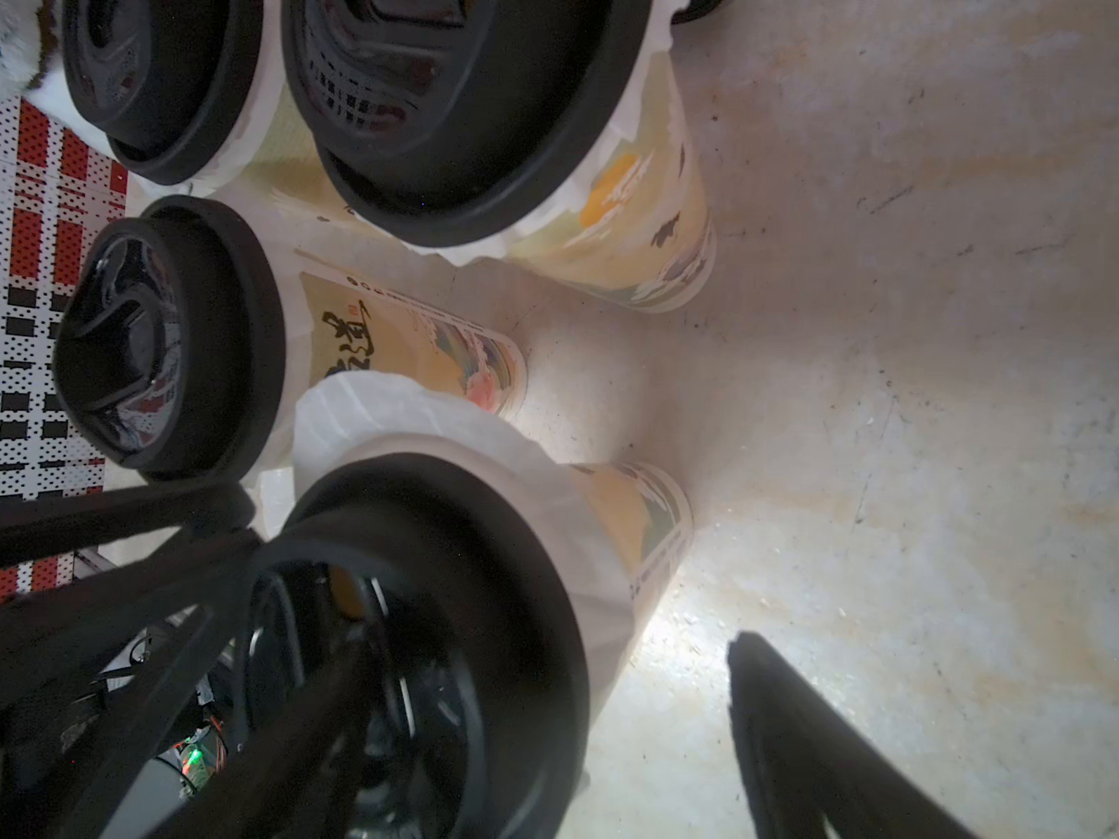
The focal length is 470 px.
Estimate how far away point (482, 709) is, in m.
0.076
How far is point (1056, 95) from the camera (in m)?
0.183
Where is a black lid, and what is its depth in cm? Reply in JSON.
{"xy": [160, 56], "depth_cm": 14.0}
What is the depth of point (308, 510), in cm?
10.7
